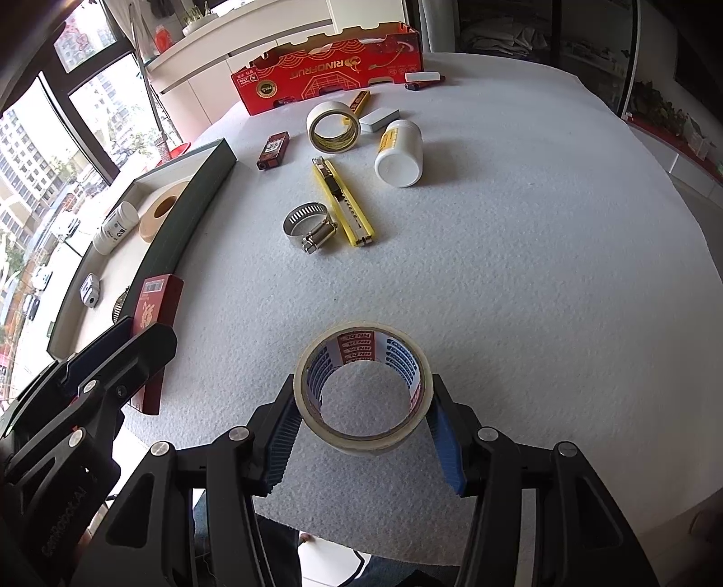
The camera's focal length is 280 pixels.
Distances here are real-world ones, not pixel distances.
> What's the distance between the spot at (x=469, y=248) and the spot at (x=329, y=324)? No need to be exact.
4 in
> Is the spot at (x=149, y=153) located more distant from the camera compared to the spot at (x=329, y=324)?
yes
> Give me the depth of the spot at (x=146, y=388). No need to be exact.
4 in
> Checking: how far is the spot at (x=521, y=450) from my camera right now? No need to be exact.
3 in
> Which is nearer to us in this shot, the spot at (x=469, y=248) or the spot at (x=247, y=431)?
the spot at (x=247, y=431)
